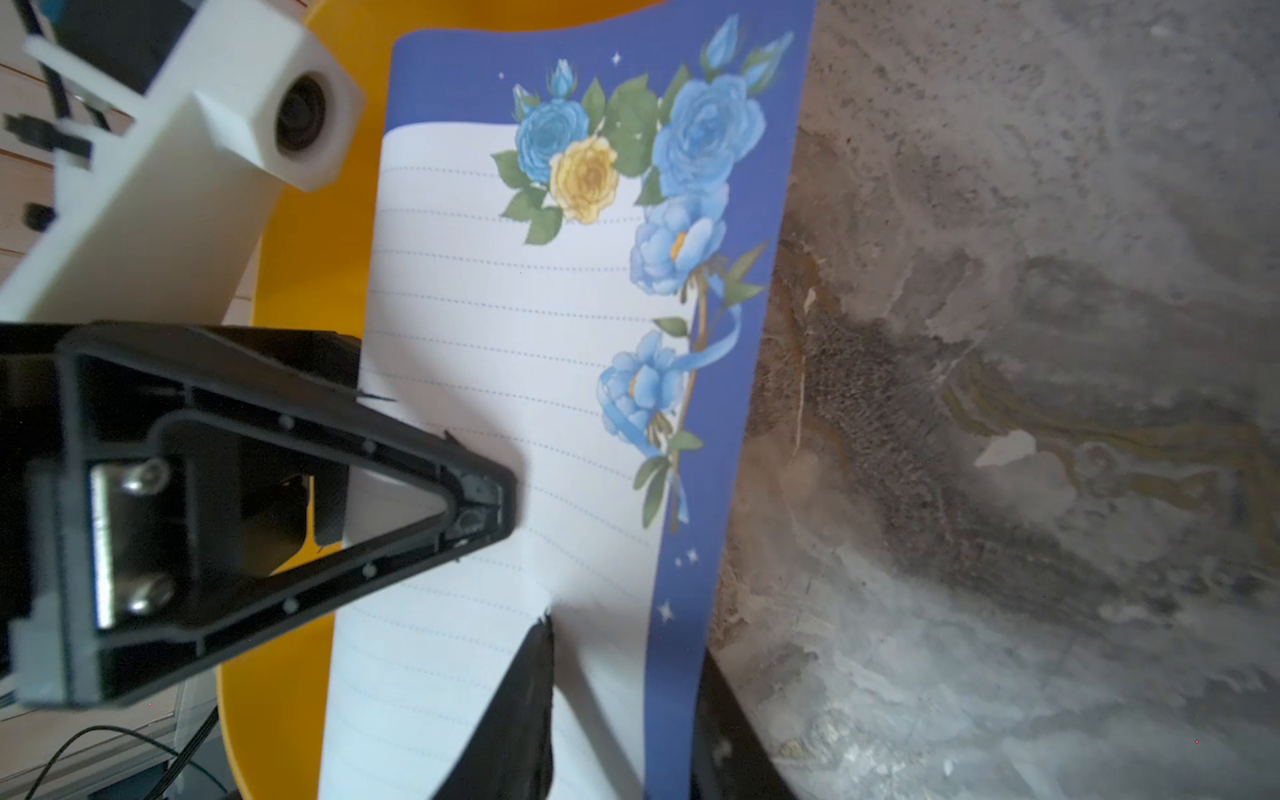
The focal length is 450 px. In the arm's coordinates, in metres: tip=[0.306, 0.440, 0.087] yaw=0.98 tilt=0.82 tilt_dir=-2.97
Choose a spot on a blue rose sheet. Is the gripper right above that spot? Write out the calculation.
Blue rose sheet: at (584, 168)
Going straight down, the gripper lands at: (618, 649)
Offset right in the image ≈ 0.002 m
Offset up in the image ≈ 0.093 m
Image right, in the arm's axes = (cos(yaw), sin(yaw)) = (cos(0.98), sin(0.98)) = (0.557, 0.830)
Image up, in the arm's axes = (-sin(yaw), cos(yaw)) = (-0.830, 0.557)
Move = offset right × image right + offset up × image up = 0.002 × (0.557, 0.830) + 0.093 × (-0.830, 0.557) = (-0.076, 0.053) m
Goal = tip + move = (0.306, 0.440) + (-0.076, 0.053) = (0.230, 0.493) m
Length of the move = √((-0.076)² + 0.053²) = 0.093 m
Lined up (within 0.02 m)? 0.093 ≥ 0.02, so no
